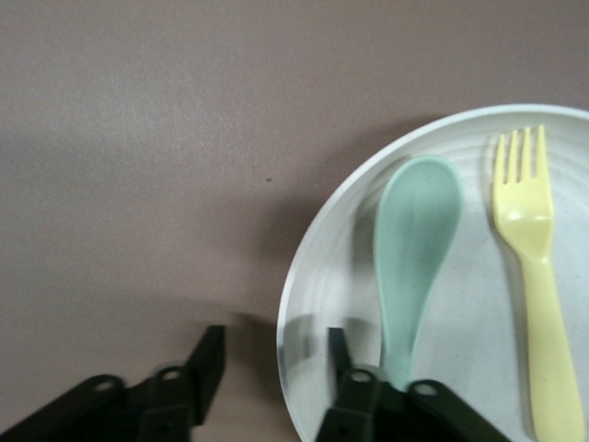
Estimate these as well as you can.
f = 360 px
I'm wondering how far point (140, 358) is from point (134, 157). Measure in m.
approximately 0.097 m
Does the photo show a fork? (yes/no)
yes
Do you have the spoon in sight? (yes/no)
yes
